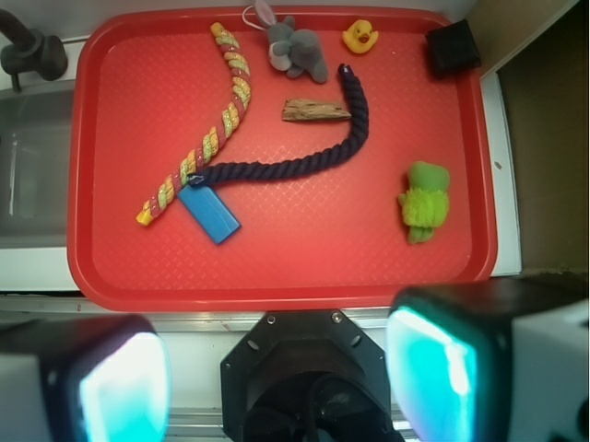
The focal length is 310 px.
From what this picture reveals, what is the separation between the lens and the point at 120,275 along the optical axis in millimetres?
273

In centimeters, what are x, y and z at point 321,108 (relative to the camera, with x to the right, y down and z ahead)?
(3.8, -10.8, 27.9)

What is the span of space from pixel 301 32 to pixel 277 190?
13.8 cm

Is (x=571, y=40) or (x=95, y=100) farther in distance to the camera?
(x=95, y=100)

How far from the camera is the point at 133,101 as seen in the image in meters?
0.286

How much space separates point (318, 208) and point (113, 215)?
0.625 ft

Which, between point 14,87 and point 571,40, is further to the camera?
point 14,87

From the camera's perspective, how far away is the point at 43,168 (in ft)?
0.921

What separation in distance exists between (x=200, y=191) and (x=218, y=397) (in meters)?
0.185

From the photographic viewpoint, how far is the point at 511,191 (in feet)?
0.959

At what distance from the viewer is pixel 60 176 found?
0.281m

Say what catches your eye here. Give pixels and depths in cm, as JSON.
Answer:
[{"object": "green animal", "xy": [424, 201], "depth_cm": 25.6}]

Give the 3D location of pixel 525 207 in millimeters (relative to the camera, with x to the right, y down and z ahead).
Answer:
(242, -17, 283)

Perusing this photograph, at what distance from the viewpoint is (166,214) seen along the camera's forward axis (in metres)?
0.279

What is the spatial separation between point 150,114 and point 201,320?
0.200 m

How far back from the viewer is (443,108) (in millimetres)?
294

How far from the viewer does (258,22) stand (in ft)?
0.939
